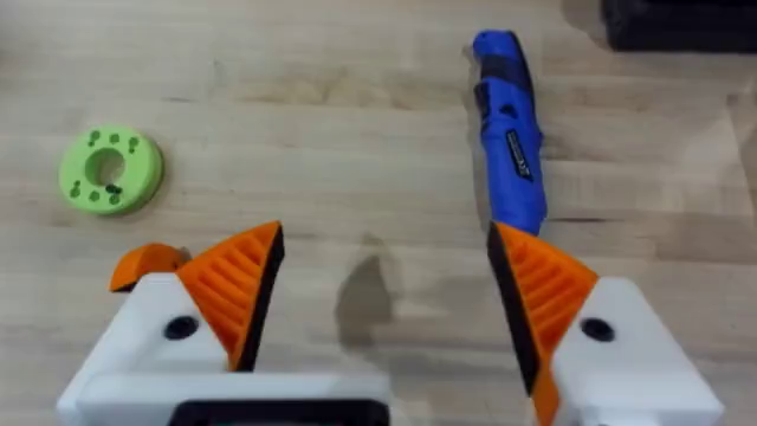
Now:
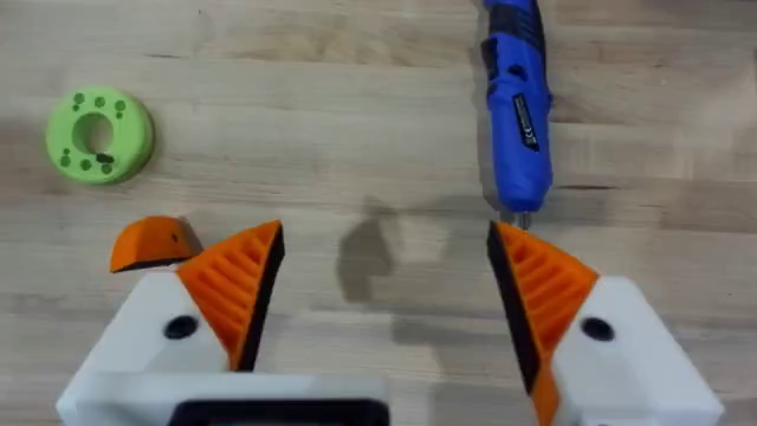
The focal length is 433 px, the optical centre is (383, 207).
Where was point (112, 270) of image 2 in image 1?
[112, 289]
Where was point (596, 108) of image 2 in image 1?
[584, 147]
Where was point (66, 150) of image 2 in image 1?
[77, 182]
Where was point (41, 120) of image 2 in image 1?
[56, 154]
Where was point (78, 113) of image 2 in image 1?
[93, 148]
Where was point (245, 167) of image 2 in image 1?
[249, 200]
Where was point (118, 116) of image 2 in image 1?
[131, 151]
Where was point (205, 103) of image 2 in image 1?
[214, 141]
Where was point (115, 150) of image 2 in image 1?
[124, 183]
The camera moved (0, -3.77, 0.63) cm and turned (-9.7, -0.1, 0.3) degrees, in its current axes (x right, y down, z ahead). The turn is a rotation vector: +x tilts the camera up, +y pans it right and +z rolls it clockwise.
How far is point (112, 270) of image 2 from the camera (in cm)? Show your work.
Match in image 1: (112, 289)
Lens distortion: small
Without the rotation = (112, 289) rotated by (9.7, 0.1, -0.3) degrees = (118, 216)
Disparity in y = 216 − 270 = -54 px
Pixels from centre = 216 − 207 = 9 px
Depth = (focal length × move down − pixels from centre × move ahead) / disparity = (433 × (-3.77) − 9 × 0.63) / (-54) = (-1632.41 − 5.67) / (-54) = -1638.08 / (-54) = 30.3 cm
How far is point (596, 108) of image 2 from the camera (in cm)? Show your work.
Match in image 1: (584, 147)
Lens distortion: small
Without the rotation = (584, 147) rotated by (9.7, 0.1, -0.3) degrees = (592, 69)
Disparity in y = 69 − 108 = -39 px
Pixels from centre = 69 − 207 = -138 px
Depth = (focal length × move down − pixels from centre × move ahead) / disparity = (433 × (-3.77) − (-138) × 0.63) / (-39) = (-1632.41 − (-86.94)) / (-39) = -1545.47 / (-39) = 39.6 cm
